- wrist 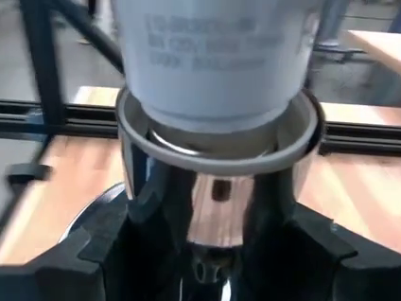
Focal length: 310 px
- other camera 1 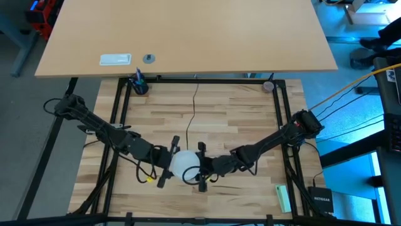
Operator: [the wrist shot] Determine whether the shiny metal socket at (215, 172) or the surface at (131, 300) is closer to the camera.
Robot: The shiny metal socket at (215, 172)
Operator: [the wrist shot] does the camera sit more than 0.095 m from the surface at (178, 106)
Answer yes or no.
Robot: No
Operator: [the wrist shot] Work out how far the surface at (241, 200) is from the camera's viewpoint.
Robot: 0.062 m
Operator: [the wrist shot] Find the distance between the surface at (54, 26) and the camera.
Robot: 0.393 m
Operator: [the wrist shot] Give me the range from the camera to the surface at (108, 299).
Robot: 0.065 m
